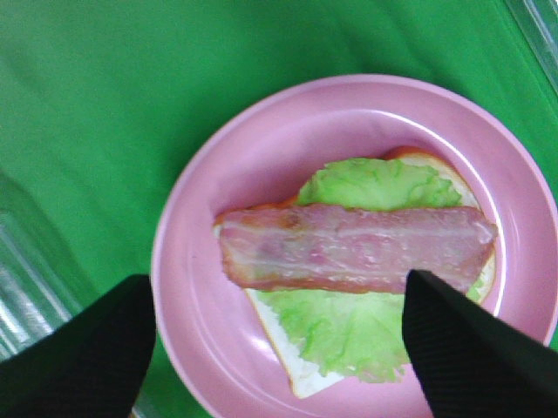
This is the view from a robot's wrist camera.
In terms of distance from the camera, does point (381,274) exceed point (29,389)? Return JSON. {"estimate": true}
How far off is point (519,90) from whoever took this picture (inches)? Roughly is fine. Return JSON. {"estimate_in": 9}
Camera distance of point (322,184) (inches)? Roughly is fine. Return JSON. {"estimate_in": 8}
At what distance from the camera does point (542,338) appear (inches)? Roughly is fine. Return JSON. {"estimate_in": 9}
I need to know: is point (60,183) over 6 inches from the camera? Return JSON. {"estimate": true}
